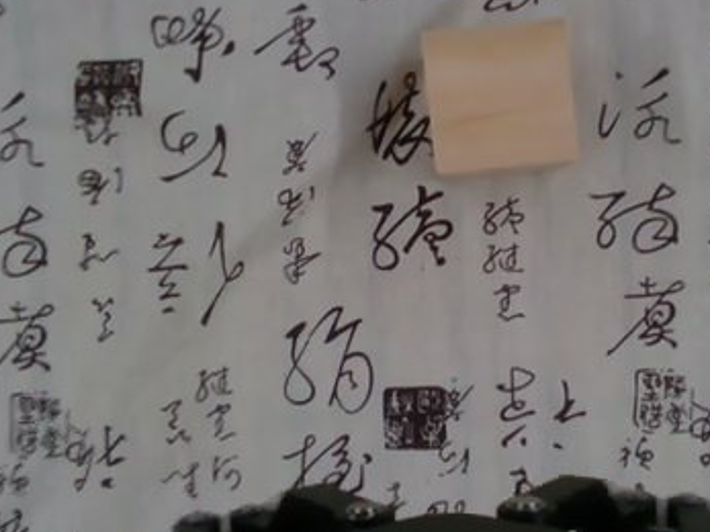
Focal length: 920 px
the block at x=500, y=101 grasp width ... 2.4 inches
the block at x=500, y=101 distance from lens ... 15.1 inches
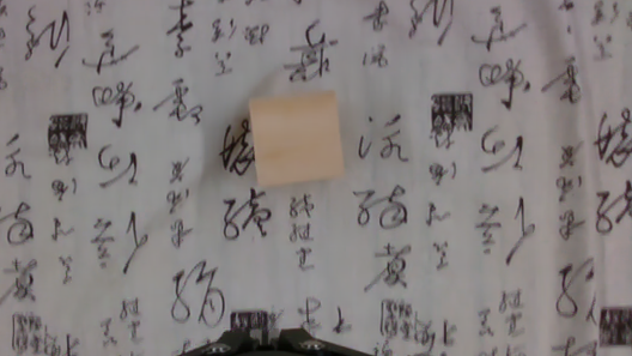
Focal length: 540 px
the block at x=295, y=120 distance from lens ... 14.7 inches
